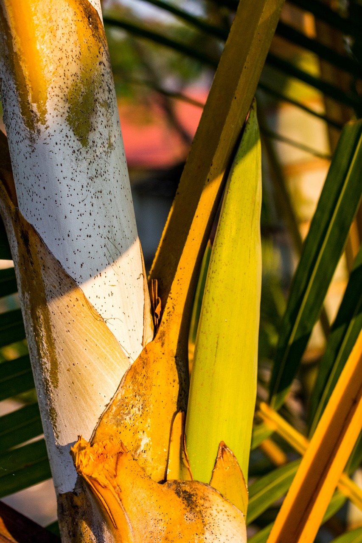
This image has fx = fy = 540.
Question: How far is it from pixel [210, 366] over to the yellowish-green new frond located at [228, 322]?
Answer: 4.2 cm.

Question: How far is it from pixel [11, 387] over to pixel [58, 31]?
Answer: 38.5 cm.

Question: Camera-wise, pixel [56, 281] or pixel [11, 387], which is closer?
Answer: Pixel [56, 281].

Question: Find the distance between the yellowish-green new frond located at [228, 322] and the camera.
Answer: 47.9 cm.

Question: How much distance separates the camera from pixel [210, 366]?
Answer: 47.4 cm.

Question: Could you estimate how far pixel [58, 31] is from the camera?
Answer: 39.7 cm.

